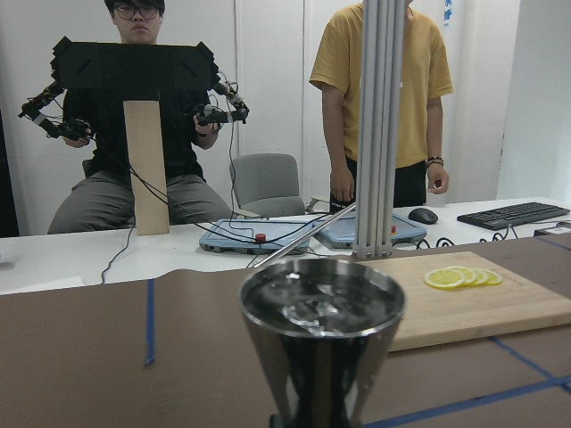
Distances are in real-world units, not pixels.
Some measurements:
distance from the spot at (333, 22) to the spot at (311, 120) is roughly 128 centimeters
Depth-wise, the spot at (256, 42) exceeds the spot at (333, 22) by 105 centimeters.
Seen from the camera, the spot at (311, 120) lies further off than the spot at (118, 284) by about 204 centimeters.
